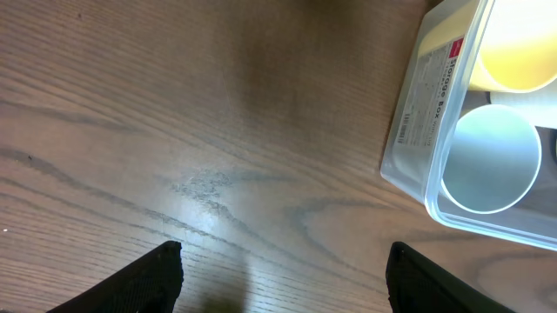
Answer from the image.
Question: Estimate the distance between the camera and the surface at 529,77. Measure in m.
Answer: 0.195 m

Question: What's nearer the camera in this picture, the surface at 346,257 or the surface at 174,263?
Answer: the surface at 174,263

Question: how far apart the surface at 529,77 and the surface at 127,25
Measure in m.
Answer: 0.311 m

Question: By what amount is the surface at 508,260 deeper than the surface at 282,99? Measure in m.
Answer: 0.050 m

Question: From where this photo was taken, how far away is the surface at 127,25? Measure in m.
Answer: 0.236 m

Question: Would you say the surface at 281,114 lies more than 0.3 m from where the camera is? Write 1 for yes and 0 for no.
Answer: 0

Question: What's the spatial distance between the surface at 282,99 and the surface at 281,114? Measure in m.
Answer: 0.013 m

